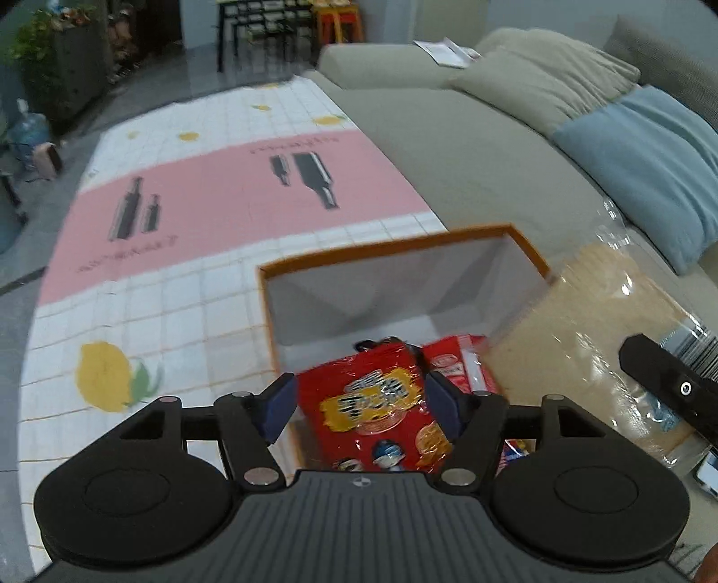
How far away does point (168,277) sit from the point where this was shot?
33.8 cm
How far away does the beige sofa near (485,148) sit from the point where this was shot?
57.6 cm
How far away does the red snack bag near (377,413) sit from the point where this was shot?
20.1 cm
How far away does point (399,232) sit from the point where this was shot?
40.5 cm
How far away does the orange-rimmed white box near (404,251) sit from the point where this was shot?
24.6 cm
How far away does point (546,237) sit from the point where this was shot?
43.1 cm
